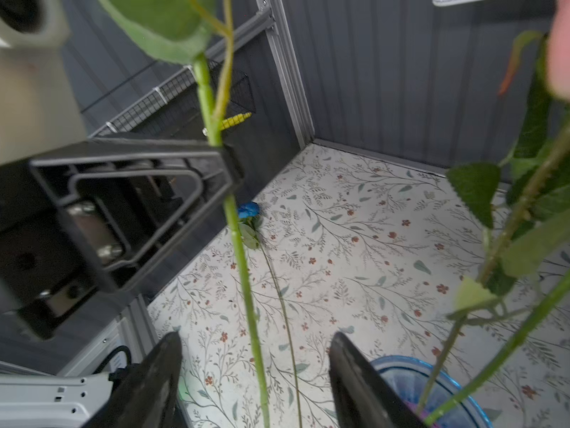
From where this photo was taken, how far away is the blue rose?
65.3 centimeters.

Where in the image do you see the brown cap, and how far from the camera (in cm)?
Not in view.

